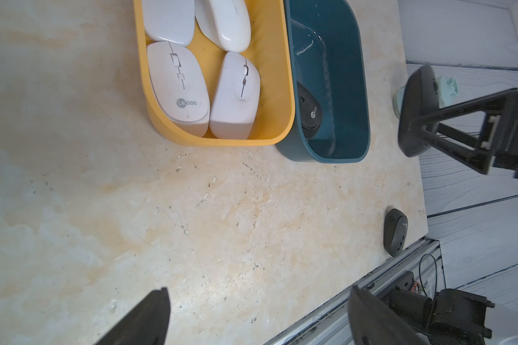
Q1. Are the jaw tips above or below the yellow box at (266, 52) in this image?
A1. In the image, the jaw tips are below the yellow box at (266, 52).

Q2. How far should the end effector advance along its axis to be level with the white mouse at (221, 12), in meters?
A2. The white mouse at (221, 12): 0.236 m.

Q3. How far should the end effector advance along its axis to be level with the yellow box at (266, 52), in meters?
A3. The yellow box at (266, 52): 0.251 m.

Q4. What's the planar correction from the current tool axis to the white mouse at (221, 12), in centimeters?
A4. It's 3.5 cm left and 13.0 cm up.

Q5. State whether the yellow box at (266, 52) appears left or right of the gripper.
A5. Going by the photo, right.

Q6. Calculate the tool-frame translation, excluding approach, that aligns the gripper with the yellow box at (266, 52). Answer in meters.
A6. Shift 0.018 m right and 0.091 m up.

